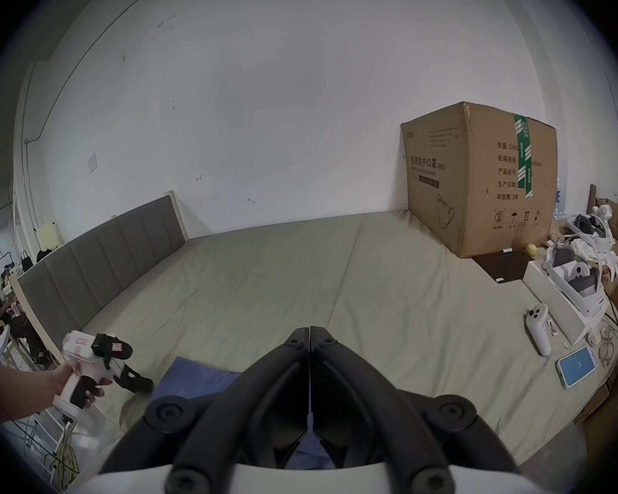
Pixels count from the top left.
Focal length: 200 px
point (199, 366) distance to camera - 34.9cm
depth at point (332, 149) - 101.9cm
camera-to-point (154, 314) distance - 54.2cm
